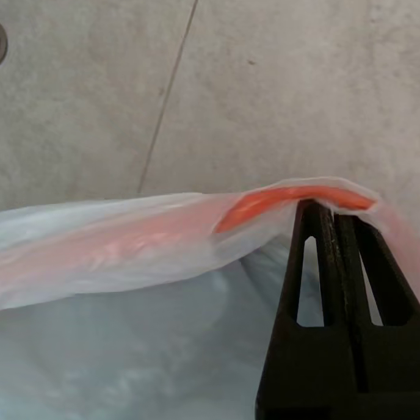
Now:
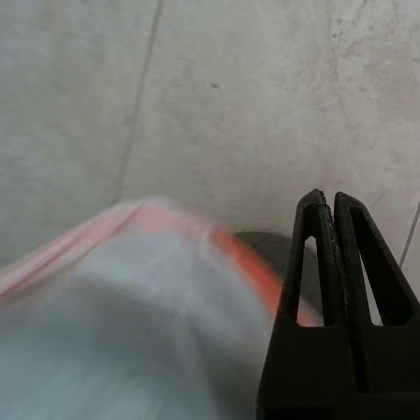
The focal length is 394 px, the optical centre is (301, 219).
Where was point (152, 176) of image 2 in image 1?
[183, 147]
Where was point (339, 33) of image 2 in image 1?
[377, 19]
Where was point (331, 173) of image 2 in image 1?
[361, 154]
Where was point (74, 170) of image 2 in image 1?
[104, 138]
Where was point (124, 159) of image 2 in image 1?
[155, 129]
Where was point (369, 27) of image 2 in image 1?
[407, 15]
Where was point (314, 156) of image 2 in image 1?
[346, 137]
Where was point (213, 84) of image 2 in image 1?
[250, 61]
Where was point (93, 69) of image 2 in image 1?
[131, 39]
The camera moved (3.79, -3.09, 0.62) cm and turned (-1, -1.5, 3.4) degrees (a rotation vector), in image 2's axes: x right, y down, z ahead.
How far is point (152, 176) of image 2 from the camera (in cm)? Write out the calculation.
Match in image 1: (183, 147)
Lens distortion: small
Corrected for the turn = (183, 147) rotated by (1, 1.5, -3.4) degrees = (190, 147)
Shift in x = 190 - 152 = 38 px
Pixels from centre = 190 - 301 = -111 px
Depth = (focal length * move right - pixels from centre * move ahead) / shift = (394 * 3.79 - (-111) * 0.62) / 38 = (1493.26 - (-68.82)) / 38 = 1562.08 / 38 = 41.1 cm
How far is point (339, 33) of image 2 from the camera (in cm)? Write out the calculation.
Match in image 1: (377, 19)
Lens distortion: small
Corrected for the turn = (377, 19) rotated by (1, 1.5, -3.4) degrees = (376, 5)
Shift in x = 376 - 339 = 37 px
Pixels from centre = 376 - 301 = 75 px
Depth = (focal length * move right - pixels from centre * move ahead) / shift = (394 * 3.79 - 75 * 0.62) / 37 = (1493.26 - 46.5) / 37 = 1446.76 / 37 = 39.1 cm
